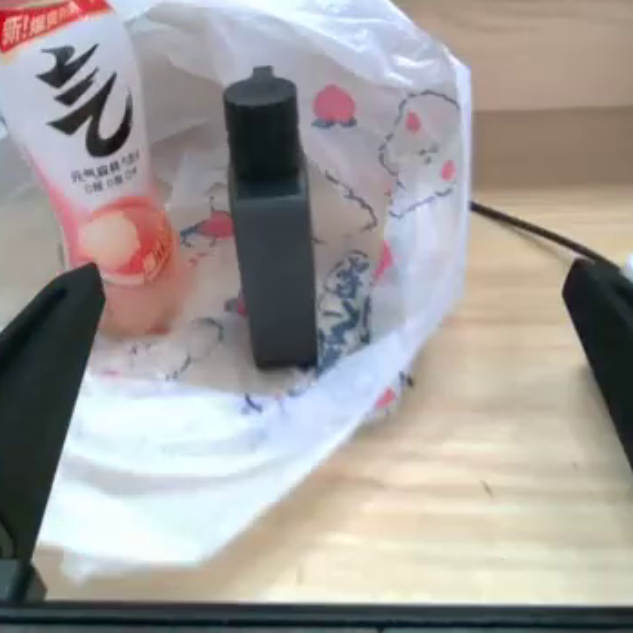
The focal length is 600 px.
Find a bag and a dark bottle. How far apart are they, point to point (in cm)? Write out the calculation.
Bag: at (200, 432), depth ≈ 26.5 cm
Dark bottle: at (266, 171), depth ≈ 26.0 cm
Gap across the image ≈ 11.8 cm
Depth gap = 26.5 - 26.0 = 0.5 cm
Total distance = sqrt(gap across the image^2 + depth gap^2) = sqrt(11.8^2 + 0.5^2) = 11.8 cm
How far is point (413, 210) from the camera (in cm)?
29.8
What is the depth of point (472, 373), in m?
0.311
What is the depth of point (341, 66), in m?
0.326
